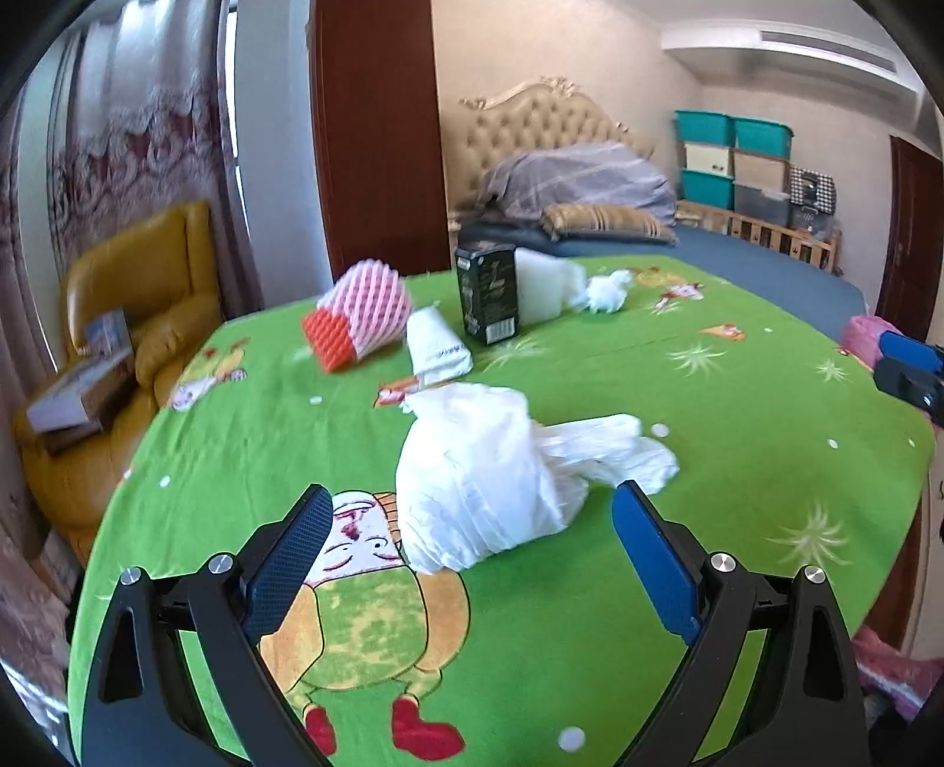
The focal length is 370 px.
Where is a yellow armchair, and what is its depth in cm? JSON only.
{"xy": [175, 275], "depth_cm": 102.1}
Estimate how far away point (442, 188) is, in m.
0.74
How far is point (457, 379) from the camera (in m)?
0.28
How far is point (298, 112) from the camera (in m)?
1.01
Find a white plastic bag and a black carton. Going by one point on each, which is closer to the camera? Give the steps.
White plastic bag: pixel (487, 480), depth ≈ 13.3 cm
Black carton: pixel (483, 265), depth ≈ 28.1 cm
Depths: 13.3 < 28.1
Answer: white plastic bag
